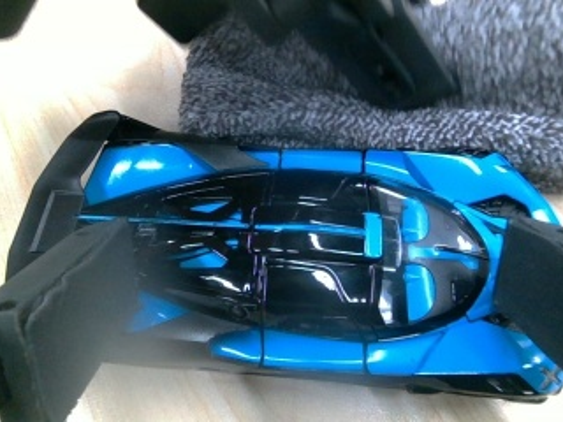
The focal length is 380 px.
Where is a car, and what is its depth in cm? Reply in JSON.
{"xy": [319, 252], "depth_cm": 9.0}
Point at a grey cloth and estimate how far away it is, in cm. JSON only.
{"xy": [549, 58], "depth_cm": 10.5}
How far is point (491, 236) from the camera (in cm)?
10.3
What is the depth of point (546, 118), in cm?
11.1
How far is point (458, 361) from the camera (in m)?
0.088
